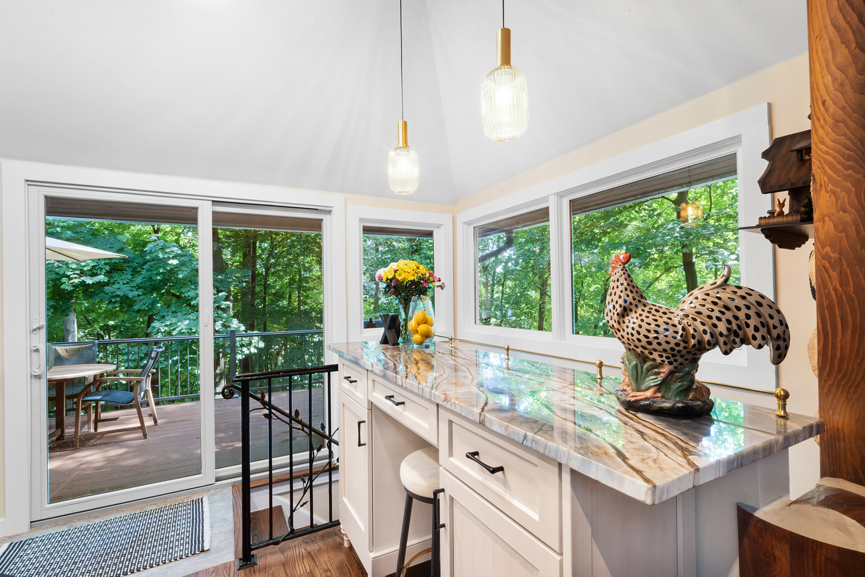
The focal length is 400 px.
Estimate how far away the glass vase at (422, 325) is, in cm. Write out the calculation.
Edge pixels: (420, 296), (420, 344)
Real size ≈ 25.7 cm
Size in pixels = 344 − 296 = 48 px
Depth = focal length × real size ÷ size in pixels = 400 × 25.7 ÷ 48 = 214.2 cm
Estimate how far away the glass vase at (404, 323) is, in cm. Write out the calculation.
Edge pixels: (405, 301), (405, 342)
Real size ≈ 23.1 cm
Size in pixels = 342 − 301 = 41 px
Depth = focal length × real size ÷ size in pixels = 400 × 23.1 ÷ 41 = 225.4 cm
